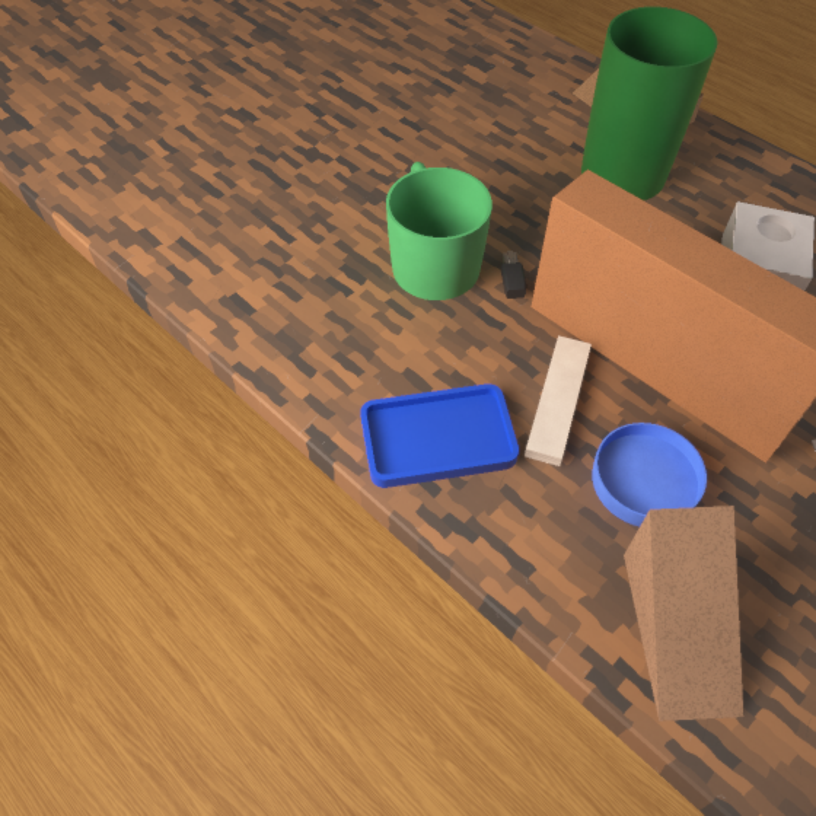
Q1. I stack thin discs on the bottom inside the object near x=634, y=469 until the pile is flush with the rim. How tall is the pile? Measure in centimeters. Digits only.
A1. 1.3

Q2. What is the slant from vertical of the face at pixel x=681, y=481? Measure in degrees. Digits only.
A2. 90

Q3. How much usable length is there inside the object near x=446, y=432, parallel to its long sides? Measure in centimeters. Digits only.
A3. 10.1

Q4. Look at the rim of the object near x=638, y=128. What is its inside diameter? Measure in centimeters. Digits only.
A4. 8.4

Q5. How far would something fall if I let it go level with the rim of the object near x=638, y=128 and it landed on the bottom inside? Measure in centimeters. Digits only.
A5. 13.4

